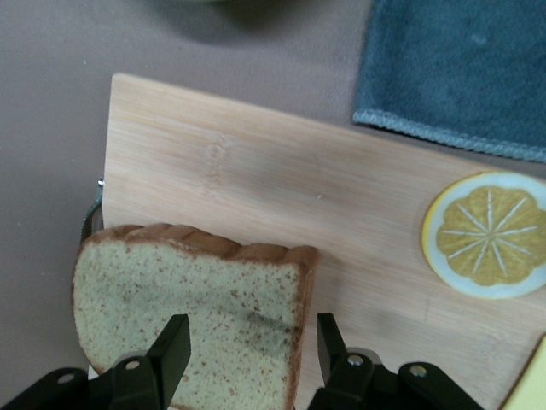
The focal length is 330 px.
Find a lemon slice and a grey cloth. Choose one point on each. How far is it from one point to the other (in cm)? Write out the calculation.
Lemon slice: pixel (484, 226), depth ≈ 14.5 cm
Grey cloth: pixel (454, 70), depth ≈ 14.4 cm
Difference across the image ≈ 7.0 cm
Depth difference = 14.5 - 14.4 = 0.1 cm
Total distance = √(difference across the image² + depth difference²) = √(7.0² + 0.1²) = 7.0 cm
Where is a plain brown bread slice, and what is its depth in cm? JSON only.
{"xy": [243, 295], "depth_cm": 16.8}
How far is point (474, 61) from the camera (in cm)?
14.1
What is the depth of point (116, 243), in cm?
18.4
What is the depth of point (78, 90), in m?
0.199
